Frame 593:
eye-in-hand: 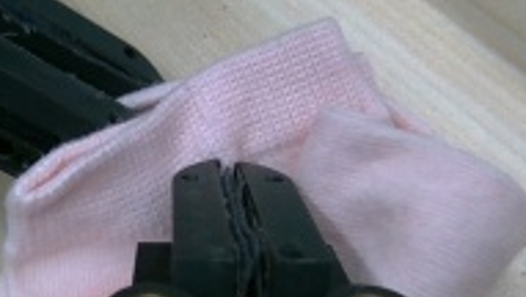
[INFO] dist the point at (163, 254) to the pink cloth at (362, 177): 3.2 centimetres
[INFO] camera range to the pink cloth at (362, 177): 9.3 centimetres
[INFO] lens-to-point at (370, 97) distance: 10.3 centimetres
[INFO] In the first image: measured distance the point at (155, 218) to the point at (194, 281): 2.9 centimetres
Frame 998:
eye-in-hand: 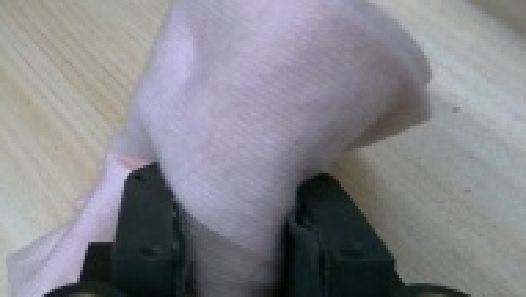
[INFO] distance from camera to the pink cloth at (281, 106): 8.2 centimetres
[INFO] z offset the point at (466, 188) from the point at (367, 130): 3.7 centimetres
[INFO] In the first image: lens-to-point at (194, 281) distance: 7.2 centimetres
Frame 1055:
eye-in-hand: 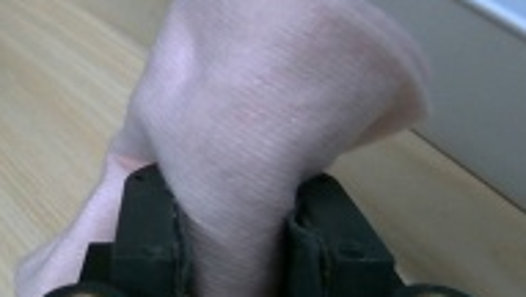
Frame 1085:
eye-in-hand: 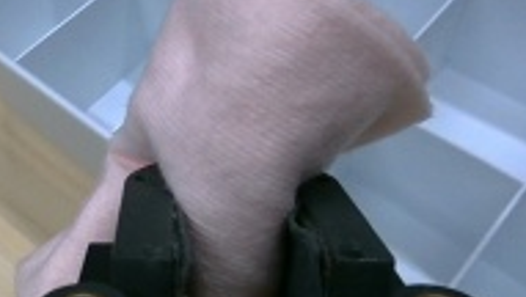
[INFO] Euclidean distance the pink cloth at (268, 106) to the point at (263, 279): 2.7 centimetres
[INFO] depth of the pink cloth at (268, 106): 8.3 centimetres
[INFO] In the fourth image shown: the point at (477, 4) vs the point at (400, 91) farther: the point at (477, 4)
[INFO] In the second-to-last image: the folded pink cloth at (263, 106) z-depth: 8.4 centimetres
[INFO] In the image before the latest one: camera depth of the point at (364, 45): 8.1 centimetres
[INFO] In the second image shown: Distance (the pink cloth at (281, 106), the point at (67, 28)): 10.1 centimetres
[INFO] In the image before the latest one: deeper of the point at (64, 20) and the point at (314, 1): the point at (64, 20)
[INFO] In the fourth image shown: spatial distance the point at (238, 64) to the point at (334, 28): 1.4 centimetres
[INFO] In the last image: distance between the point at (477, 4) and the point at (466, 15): 0.9 centimetres
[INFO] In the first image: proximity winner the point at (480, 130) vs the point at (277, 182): the point at (277, 182)
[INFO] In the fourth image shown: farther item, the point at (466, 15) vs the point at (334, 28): the point at (466, 15)
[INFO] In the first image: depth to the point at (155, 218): 9.8 centimetres
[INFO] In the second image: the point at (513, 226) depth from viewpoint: 12.4 centimetres
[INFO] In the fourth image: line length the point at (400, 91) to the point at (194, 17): 3.1 centimetres
